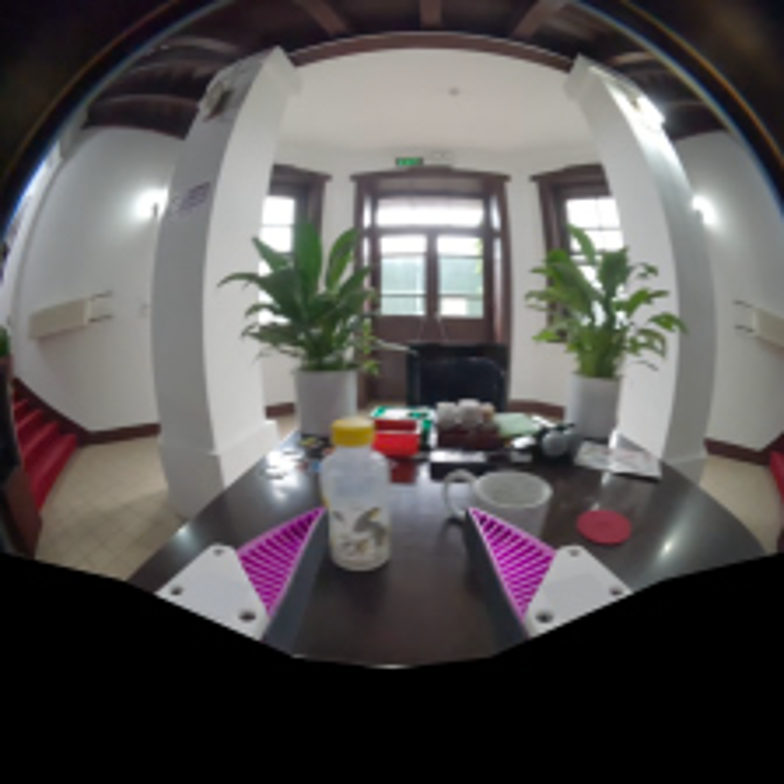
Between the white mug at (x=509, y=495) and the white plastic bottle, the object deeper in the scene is the white mug.
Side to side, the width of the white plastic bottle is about 6.0 cm.
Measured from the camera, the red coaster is 31.8 cm away.
